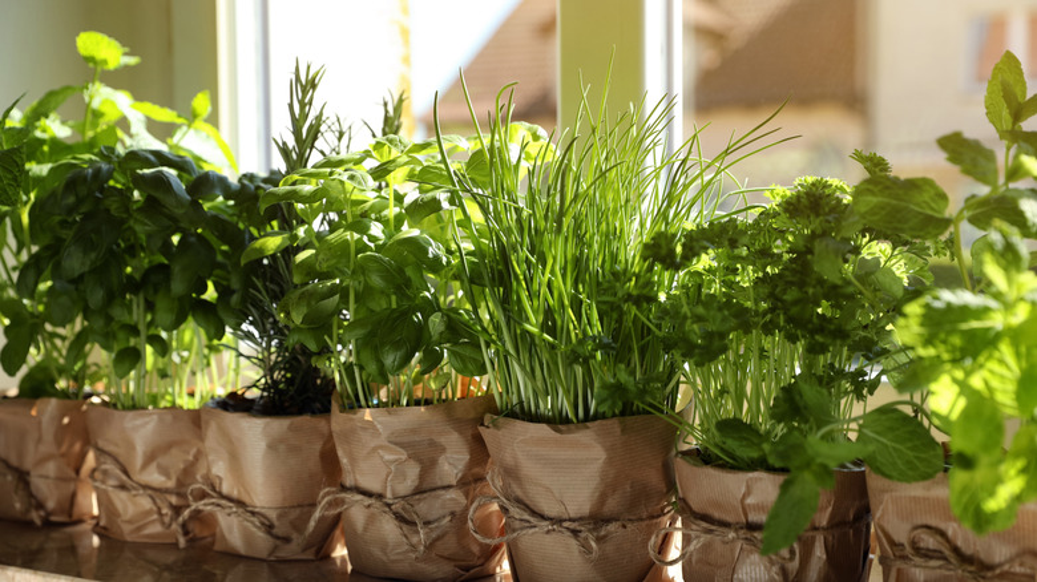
I'm about to grab the plant pot @ (269,484). How wide is it? Roughly is fine.
=> 114 mm
How far off is the potted herb plant @ (390,355) from whoever took this picture? Roughly is fine.
=> 896 mm
How far is the green leaf @ (903,206) from where the picture was taken? Roughly is fine.
=> 756 mm
Depth reading at the chive plant @ (580,255)? Roughly is fine.
=> 909 mm
